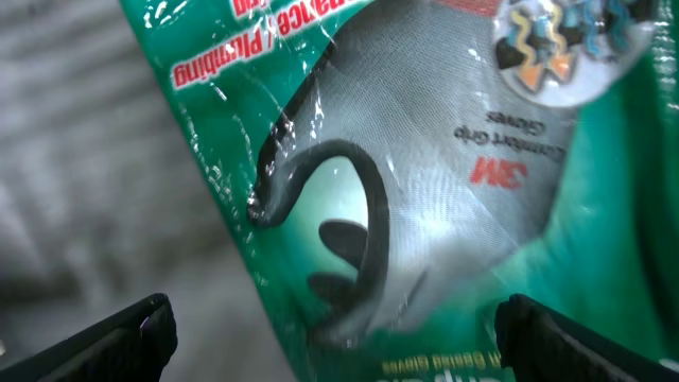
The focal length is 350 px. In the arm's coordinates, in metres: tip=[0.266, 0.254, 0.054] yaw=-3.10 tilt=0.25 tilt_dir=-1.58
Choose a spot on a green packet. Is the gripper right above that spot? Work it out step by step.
Green packet: pixel (432, 139)
Where the gripper would land: (336, 288)
Gap right in the picture ≈ 0.025 m
Gap up in the picture ≈ 0.048 m
Picture right, in the arm's axes = (cos(yaw), sin(yaw)) = (cos(-3.10), sin(-3.10)) = (-0.999, -0.042)
Picture up, in the arm's axes = (-sin(yaw), cos(yaw)) = (0.042, -0.999)
Move = gap right × picture right + gap up × picture up = 0.025 × (-0.999, -0.042) + 0.048 × (0.042, -0.999) = (-0.023, -0.049) m
Target = tip + move = (0.266, 0.254) + (-0.023, -0.049) = (0.243, 0.205) m
Length of the move = √((-0.023)² + (-0.049)²) = 0.054 m
Lined up (within 0.02 m)? 0.054 ≥ 0.02, so no
